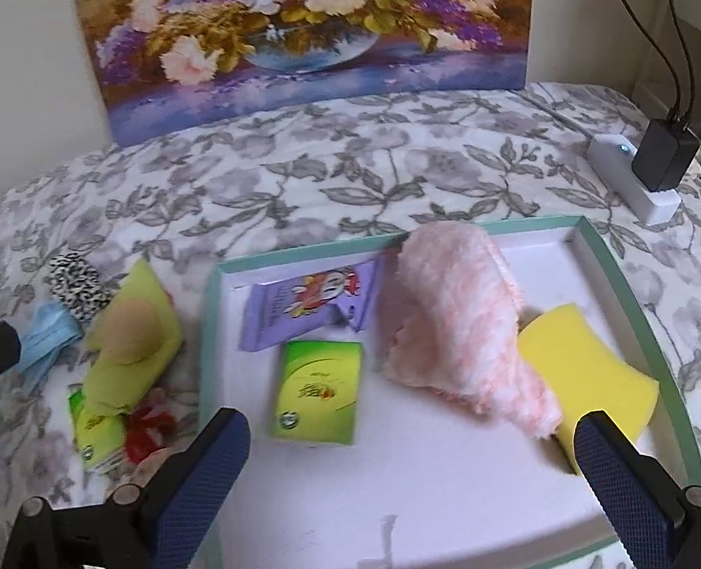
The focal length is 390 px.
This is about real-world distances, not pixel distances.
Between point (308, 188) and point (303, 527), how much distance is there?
29.2cm

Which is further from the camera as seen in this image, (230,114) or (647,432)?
(230,114)

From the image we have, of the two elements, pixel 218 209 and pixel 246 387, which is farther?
pixel 218 209

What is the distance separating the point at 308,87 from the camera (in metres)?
0.47

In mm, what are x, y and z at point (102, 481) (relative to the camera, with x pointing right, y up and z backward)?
(-192, -142, -225)

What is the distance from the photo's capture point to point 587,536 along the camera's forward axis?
16.5 centimetres

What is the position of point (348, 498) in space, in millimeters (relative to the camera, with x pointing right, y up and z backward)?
(-5, -124, -206)

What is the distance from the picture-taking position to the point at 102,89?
1.424 feet

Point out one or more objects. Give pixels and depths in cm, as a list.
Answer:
- green tissue pack [319, 390]: 22.3 cm
- yellow sponge [587, 364]: 19.9 cm
- black adapter [657, 166]: 26.9 cm
- purple packet [306, 307]: 25.0 cm
- fluffy pink cloth [459, 319]: 18.6 cm

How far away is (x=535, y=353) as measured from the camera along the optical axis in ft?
0.69

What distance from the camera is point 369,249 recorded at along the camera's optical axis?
0.29m

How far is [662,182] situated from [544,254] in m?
0.15

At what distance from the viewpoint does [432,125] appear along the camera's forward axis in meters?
0.40

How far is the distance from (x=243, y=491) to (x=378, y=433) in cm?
9.4

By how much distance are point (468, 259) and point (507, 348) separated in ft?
0.18

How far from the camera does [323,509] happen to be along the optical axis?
0.20 m

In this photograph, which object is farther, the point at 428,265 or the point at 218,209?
the point at 218,209

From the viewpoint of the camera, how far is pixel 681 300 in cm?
24.9
